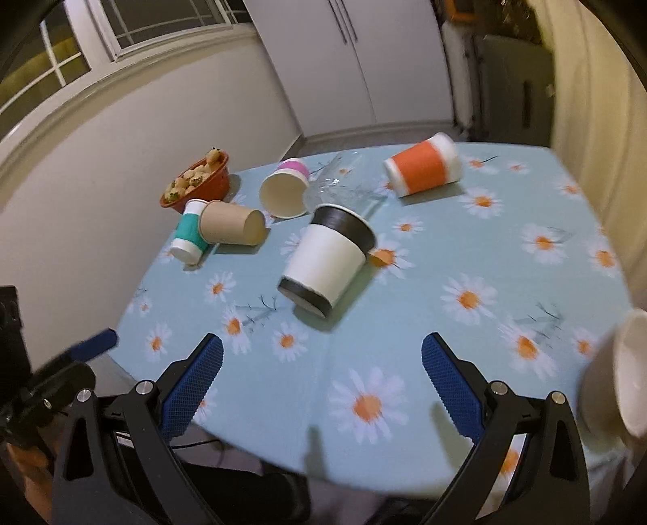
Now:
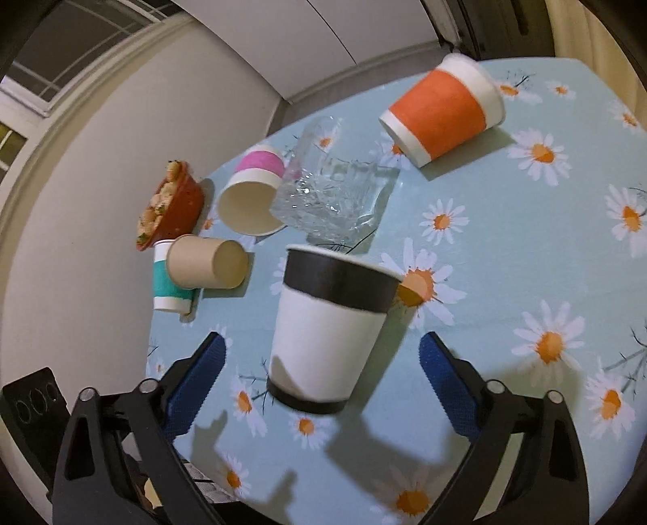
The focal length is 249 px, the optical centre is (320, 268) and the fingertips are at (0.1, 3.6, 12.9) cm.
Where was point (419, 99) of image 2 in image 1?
[410, 156]
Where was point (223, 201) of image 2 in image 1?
[265, 183]
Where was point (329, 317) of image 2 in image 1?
[337, 242]
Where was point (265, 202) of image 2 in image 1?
[294, 195]
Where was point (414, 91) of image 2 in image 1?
[408, 151]
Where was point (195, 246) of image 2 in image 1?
[231, 208]
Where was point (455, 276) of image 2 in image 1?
[409, 255]
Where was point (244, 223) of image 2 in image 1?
[273, 205]
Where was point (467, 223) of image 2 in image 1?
[422, 230]
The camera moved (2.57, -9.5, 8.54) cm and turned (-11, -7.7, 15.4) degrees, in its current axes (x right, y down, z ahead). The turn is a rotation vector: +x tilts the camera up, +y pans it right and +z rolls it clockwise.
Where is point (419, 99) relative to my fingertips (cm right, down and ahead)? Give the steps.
In image 1: (410, 156)
Lens distortion: too large to triangulate
Depth by eye ≈ 13.8 cm
Right of the camera ≈ 7.1 cm
Down from the camera ≈ -12.1 cm
From the fingertips = (right, down, depth) − fingertips = (7.1, -12.1, 13.8) − (0.1, 3.6, 12.9) = (7.0, -15.7, 0.9) cm
Is that point where the fingertips would close? no
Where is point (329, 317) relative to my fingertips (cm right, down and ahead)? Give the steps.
In image 1: (337, 242)
Lens distortion: small
Without the rotation = (337, 242) rotated by (11, 7.7, -15.4) degrees = (358, 183)
Parallax in y = 183 − 317 = -134 px
Pixels from centre = 183 − 268 = -85 px
Depth = (focal length × move down − pixels from centre × move ahead) / parallax = (249 × (-9.5) − (-85) × 8.54) / (-134) = (-2365.5 − (-725.9)) / (-134) = -1639.6 / (-134) = 12.2 cm
Right of the camera = (x − centre x) × depth / focal length = (329 − 320) × 12.2 / 249 = 0.4 cm
Down from the camera = (y − centre y) × depth / focal length = (317 − 268) × 12.2 / 249 = 2.4 cm
From the fingertips = (right, down, depth) − fingertips = (0.4, 2.4, 12.2) − (0.1, 3.6, 12.9) = (0.3, -1.2, -0.7) cm
Is that point where the fingertips would close? maybe
